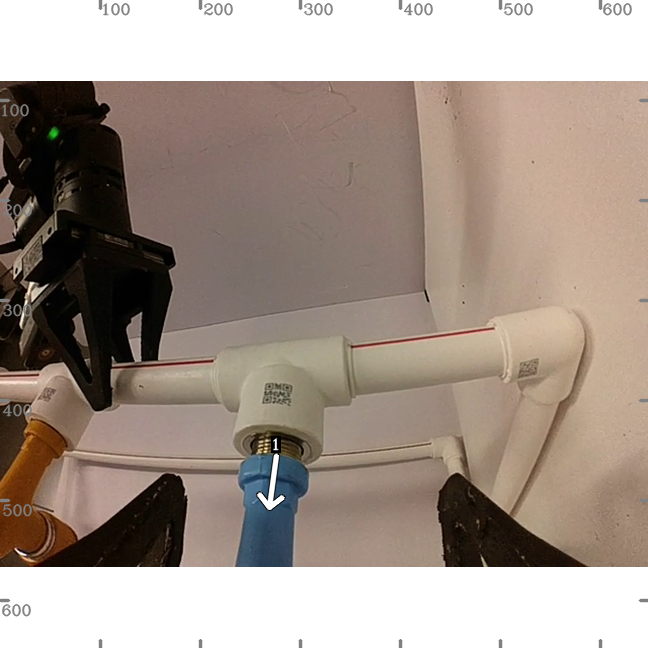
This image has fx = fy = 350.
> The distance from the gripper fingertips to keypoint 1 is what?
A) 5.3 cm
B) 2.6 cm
B
